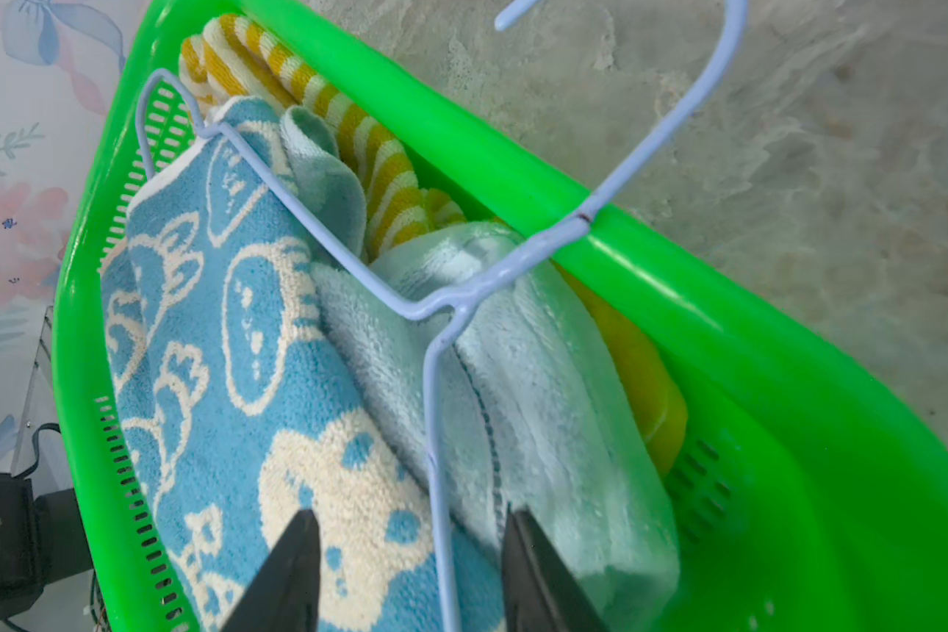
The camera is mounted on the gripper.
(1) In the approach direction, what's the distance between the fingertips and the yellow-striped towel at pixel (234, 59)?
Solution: 17.7 cm
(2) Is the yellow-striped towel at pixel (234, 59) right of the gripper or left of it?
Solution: left
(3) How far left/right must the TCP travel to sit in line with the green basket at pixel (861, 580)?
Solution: right 8.0 cm
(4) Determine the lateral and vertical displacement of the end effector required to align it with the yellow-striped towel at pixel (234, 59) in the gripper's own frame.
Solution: left 8.8 cm and up 6.2 cm
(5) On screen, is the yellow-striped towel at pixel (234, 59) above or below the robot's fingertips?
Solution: above
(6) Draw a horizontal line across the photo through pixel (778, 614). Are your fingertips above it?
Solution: yes
